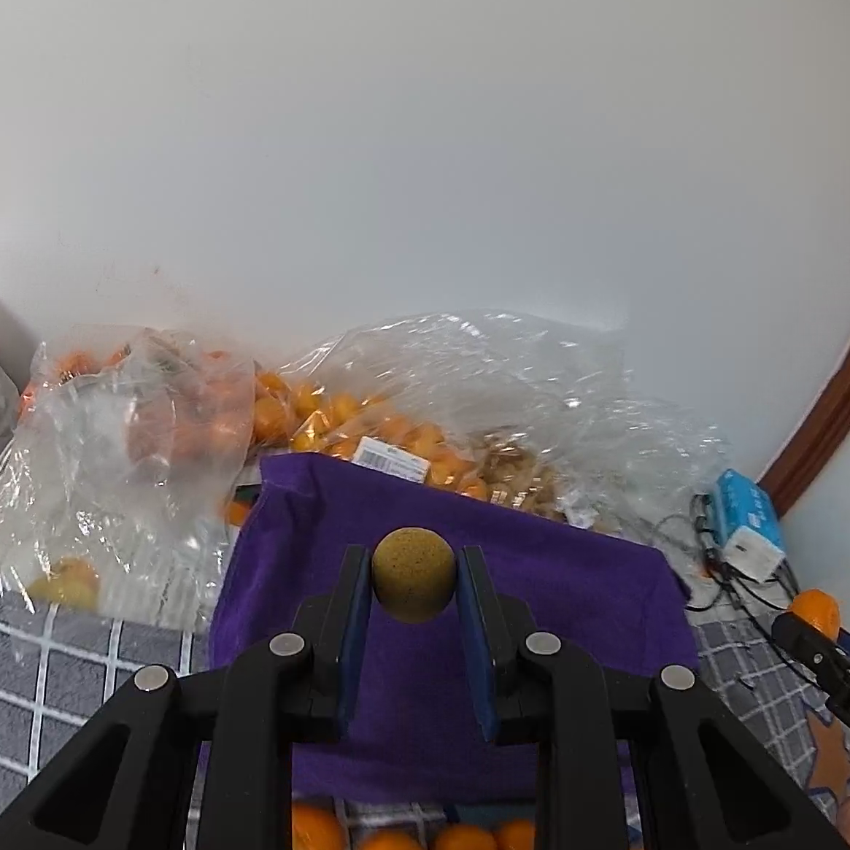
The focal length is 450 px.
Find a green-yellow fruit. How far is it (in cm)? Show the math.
Location: (413, 562)
Edges: (413, 527), (413, 622)
Span in the image = 622 − 527 = 95 px
True span ≈ 2.6 cm
Depth = focal length × true span ÷ span in the image = 450 × 2.6 ÷ 95 = 12.3 cm
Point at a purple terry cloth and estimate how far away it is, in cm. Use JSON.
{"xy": [608, 595], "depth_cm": 34.0}
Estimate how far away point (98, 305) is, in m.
0.348
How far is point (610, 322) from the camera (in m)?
0.405
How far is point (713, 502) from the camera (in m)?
0.530
